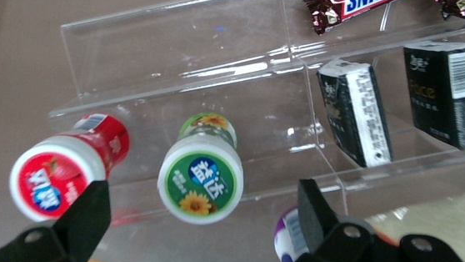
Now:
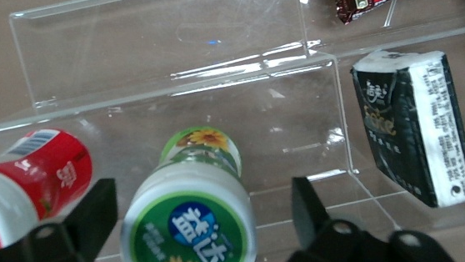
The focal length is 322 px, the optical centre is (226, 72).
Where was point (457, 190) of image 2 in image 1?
[379, 156]
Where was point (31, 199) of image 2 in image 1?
[100, 157]
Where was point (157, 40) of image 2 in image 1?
[173, 45]
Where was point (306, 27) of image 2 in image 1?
[289, 36]
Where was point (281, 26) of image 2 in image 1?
[271, 35]
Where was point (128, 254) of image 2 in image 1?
[164, 189]
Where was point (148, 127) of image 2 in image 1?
[166, 113]
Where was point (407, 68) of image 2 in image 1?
[345, 75]
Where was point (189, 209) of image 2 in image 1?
[201, 162]
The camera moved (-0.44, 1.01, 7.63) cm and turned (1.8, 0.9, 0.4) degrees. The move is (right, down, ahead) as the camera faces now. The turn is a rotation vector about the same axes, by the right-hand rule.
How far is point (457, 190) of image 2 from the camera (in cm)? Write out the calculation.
In image 1: (379, 156)
Lens distortion: small
With the camera's turn undone = (379, 156) rotated by (-1.8, -0.9, -0.4) degrees = (375, 165)
Shift in x = 375 − 457 = -82 px
Pixels from centre = 375 − 226 = 149 px
Depth = (focal length × move right − pixels from centre × move ahead) / shift = (322 × (-0.44) − 149 × 7.63) / (-82) = (-141.68 − 1136.87) / (-82) = -1278.55 / (-82) = 15.6 cm
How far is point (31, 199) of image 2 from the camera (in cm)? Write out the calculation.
In image 1: (100, 157)
Lens distortion: small
With the camera's turn undone = (100, 157) rotated by (-1.8, -0.9, -0.4) degrees = (94, 169)
Shift in x = 94 − 31 = 63 px
Pixels from centre = 94 − 226 = -132 px
Depth = (focal length × move right − pixels from centre × move ahead) / shift = (322 × (-0.44) − (-132) × 7.63) / 63 = (-141.68 − (-1007.16)) / 63 = 865.48 / 63 = 13.7 cm
